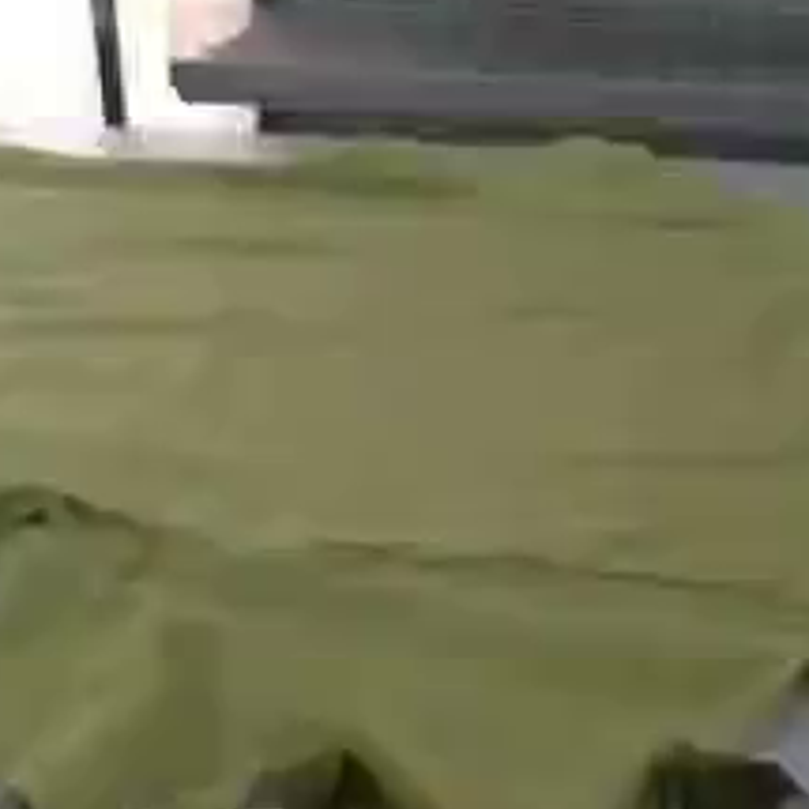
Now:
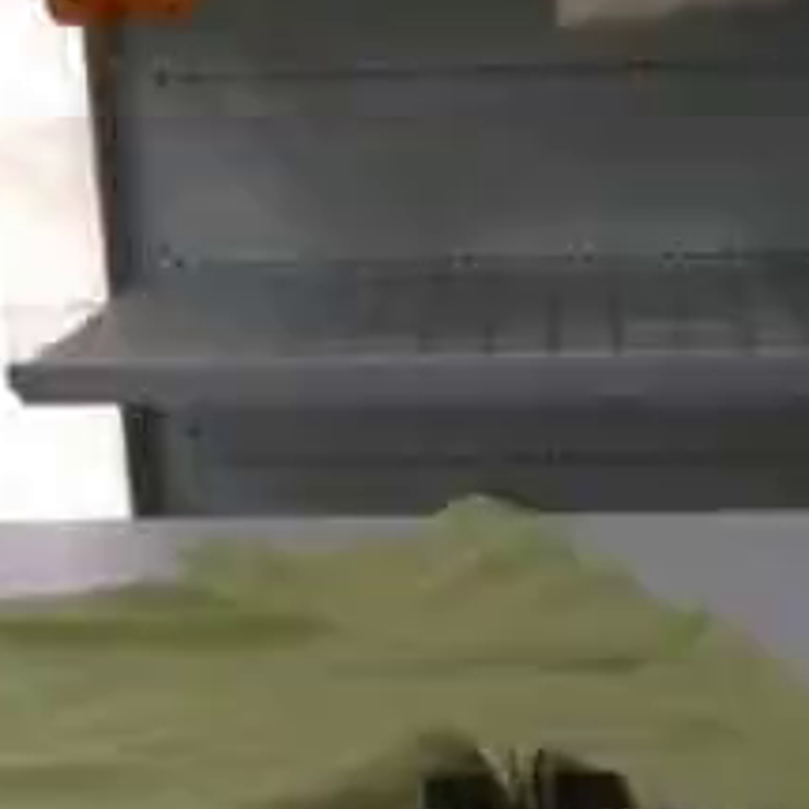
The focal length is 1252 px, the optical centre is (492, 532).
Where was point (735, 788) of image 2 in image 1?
[774, 286]
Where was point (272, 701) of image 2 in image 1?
[429, 225]
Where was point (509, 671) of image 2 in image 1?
[611, 224]
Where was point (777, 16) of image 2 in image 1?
out of view
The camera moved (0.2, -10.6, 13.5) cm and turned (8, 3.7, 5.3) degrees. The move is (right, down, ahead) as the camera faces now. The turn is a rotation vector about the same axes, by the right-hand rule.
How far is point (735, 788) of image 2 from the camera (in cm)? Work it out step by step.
Same point in image 1: (774, 286)
Lens distortion: small
Without the rotation = (774, 286) rotated by (-8, -3.7, -5.3) degrees = (671, 445)
Parallax in y = 445 - 788 = -343 px
Pixels from centre = 445 - 532 = -87 px
Depth = (focal length * move down - pixels from centre * move ahead) / parallax = (1252 * (-10.6) - (-87) * 13.5) / (-343) = (-13271.2 - (-1174.5)) / (-343) = -12096.7 / (-343) = 35.3 cm
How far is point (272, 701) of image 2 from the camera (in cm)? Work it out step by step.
Same point in image 1: (429, 225)
Lens distortion: small
Without the rotation = (429, 225) rotated by (-8, -3.7, -5.3) degrees = (330, 415)
Parallax in y = 415 - 701 = -286 px
Pixels from centre = 415 - 532 = -117 px
Depth = (focal length * move down - pixels from centre * move ahead) / parallax = (1252 * (-10.6) - (-117) * 13.5) / (-286) = (-13271.2 - (-1579.5)) / (-286) = -11691.7 / (-286) = 40.9 cm
